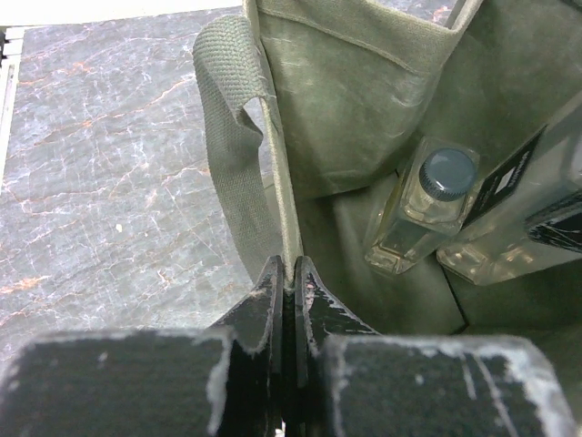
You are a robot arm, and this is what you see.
How wide do my fingers need to spread to hold the dark cap?
about 3.8 cm
Identify whichever of the dark cap and the bag lies farther from the camera.
the dark cap
If you measured straight from the dark cap seen at (447, 175) to the bag seen at (362, 77) with a ruler, what would you get?
about 8.9 cm
